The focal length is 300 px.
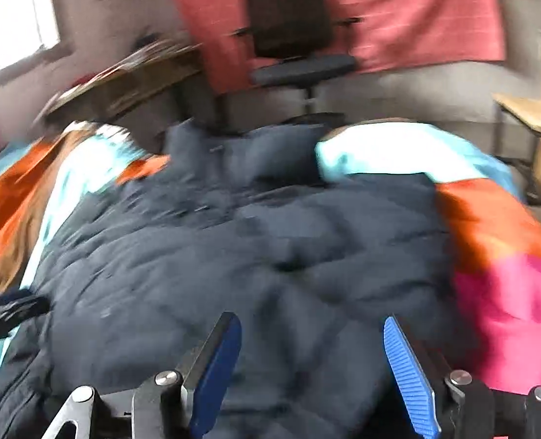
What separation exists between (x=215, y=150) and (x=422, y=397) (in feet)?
1.315

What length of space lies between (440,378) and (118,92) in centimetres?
121.6

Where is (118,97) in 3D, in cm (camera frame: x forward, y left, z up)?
(97.3, 58.1, 46.1)

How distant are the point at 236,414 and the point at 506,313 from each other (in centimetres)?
21.6

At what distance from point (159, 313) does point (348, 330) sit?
118 millimetres

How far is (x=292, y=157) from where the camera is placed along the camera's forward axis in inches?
14.94

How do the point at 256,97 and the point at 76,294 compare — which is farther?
the point at 256,97

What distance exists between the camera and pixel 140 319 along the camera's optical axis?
0.179 m

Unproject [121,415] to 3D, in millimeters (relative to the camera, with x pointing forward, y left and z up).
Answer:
(62, 43, -51)

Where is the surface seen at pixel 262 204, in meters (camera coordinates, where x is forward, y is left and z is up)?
(0.357, 0.009, 0.018)

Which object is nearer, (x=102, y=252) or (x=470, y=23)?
(x=102, y=252)

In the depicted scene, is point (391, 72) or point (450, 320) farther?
point (391, 72)

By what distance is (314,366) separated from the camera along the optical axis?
5.92 inches

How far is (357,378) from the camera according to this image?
0.138 meters

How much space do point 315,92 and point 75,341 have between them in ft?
4.660

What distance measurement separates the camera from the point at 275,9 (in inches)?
51.26

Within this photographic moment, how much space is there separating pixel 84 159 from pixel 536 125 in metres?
1.154

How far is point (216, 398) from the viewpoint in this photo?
0.254 feet

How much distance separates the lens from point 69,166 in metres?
0.577

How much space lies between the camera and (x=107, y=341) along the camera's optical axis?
16.9 centimetres

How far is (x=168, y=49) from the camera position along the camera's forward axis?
4.560 feet

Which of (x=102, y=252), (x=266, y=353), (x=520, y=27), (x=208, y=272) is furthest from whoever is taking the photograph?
(x=520, y=27)

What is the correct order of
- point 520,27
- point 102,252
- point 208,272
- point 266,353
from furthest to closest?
1. point 520,27
2. point 102,252
3. point 208,272
4. point 266,353
